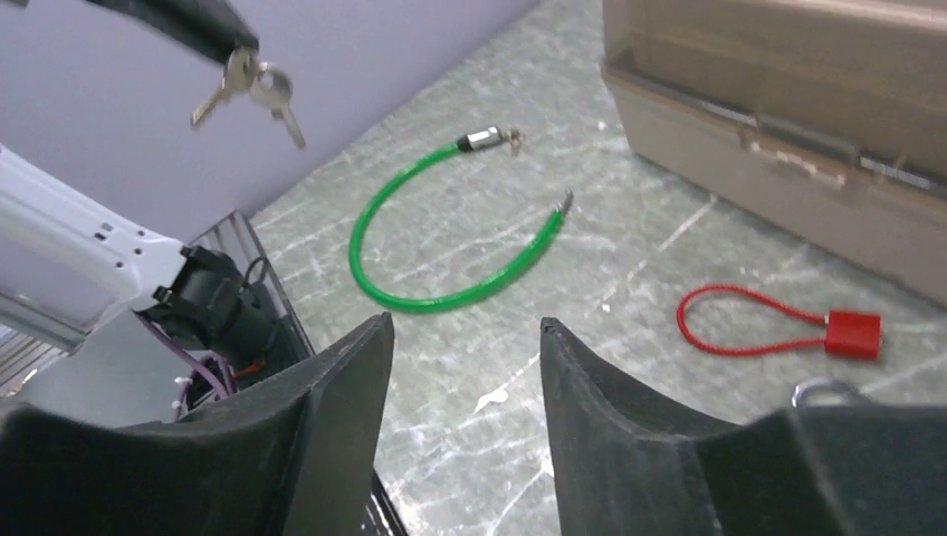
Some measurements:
Prompt: Is 70 millimetres more than the distance from the fingertips to the tiny silver key located at (241, 67)?
Response: No.

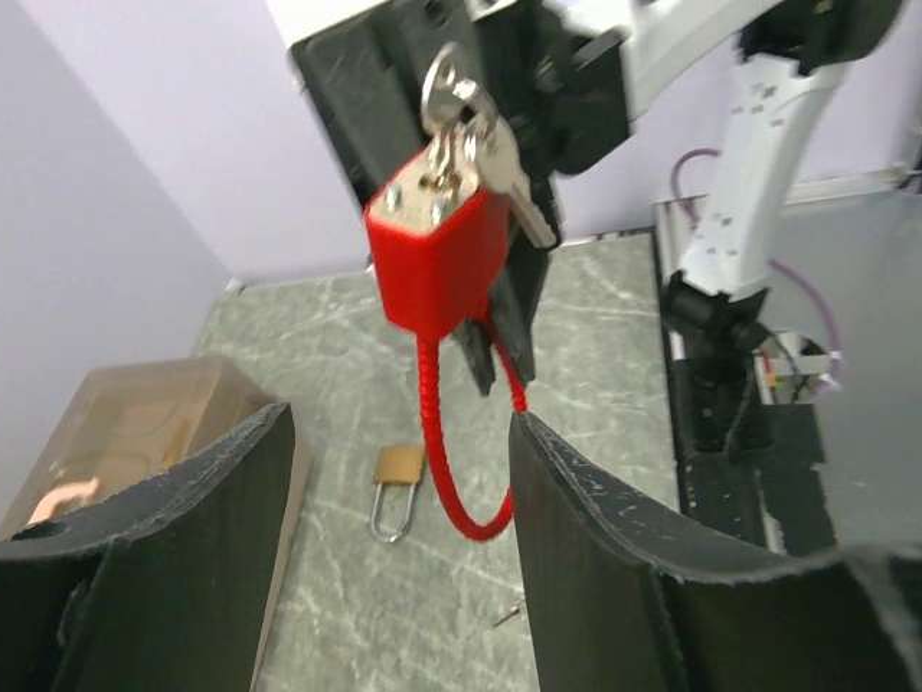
Prompt: Is 30 millimetres more than the distance from the fingertips to the key located at (490, 152)?
Response: No.

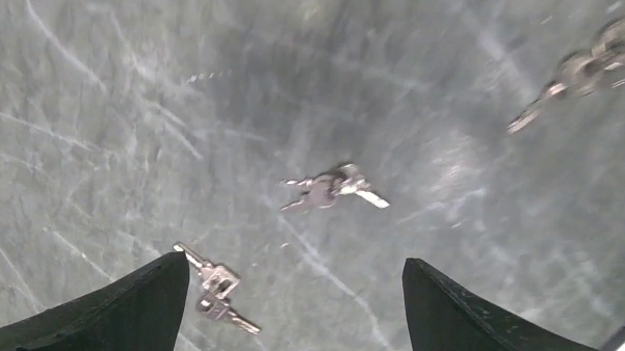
Prompt: Is 70 millimetres more than the distance from the fingertips to the key located at (218, 277)?
Response: No.

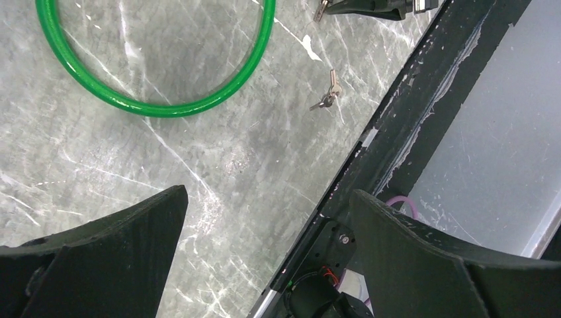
Prompt: Is 200 millimetres more than the distance from the fingertips to the key located at (316, 18)?
Response: No.

